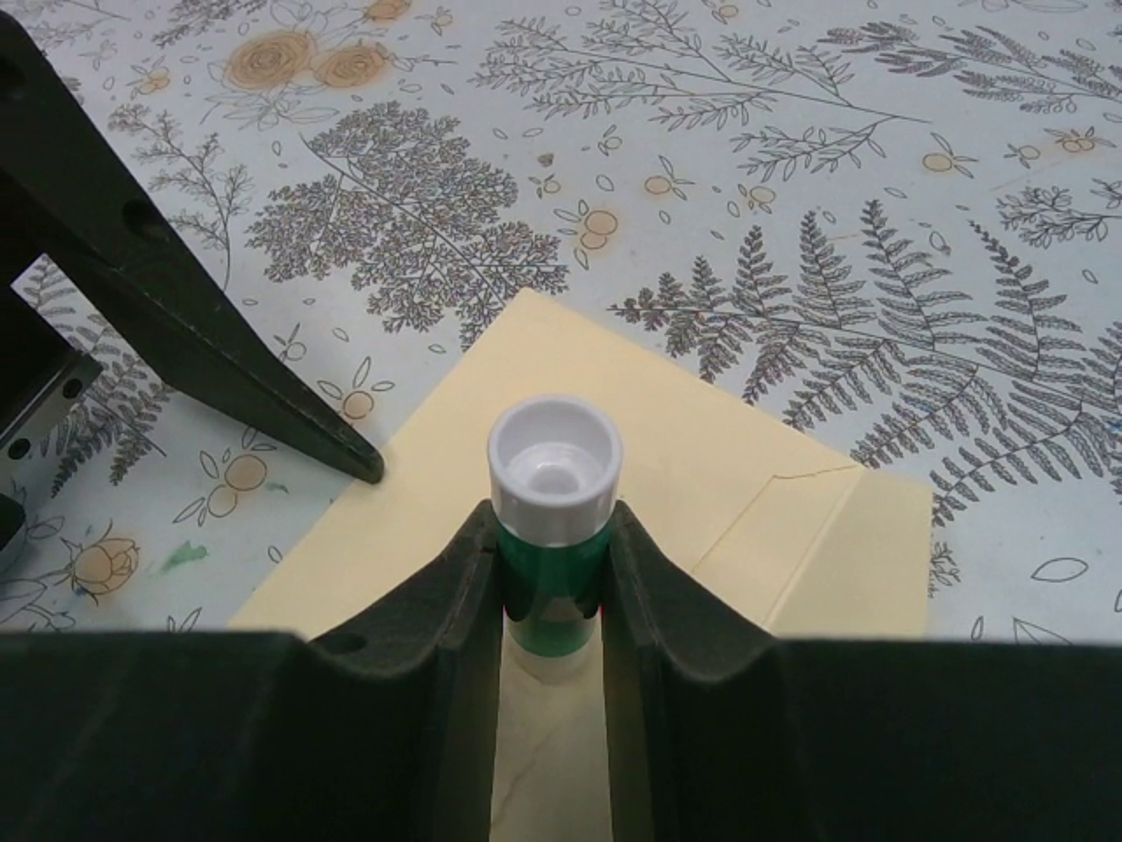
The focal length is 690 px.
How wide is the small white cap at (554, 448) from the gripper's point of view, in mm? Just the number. 18
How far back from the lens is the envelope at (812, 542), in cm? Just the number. 16.6
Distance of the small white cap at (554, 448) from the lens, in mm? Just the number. 102
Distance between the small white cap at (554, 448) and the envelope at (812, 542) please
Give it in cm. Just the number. 9.2
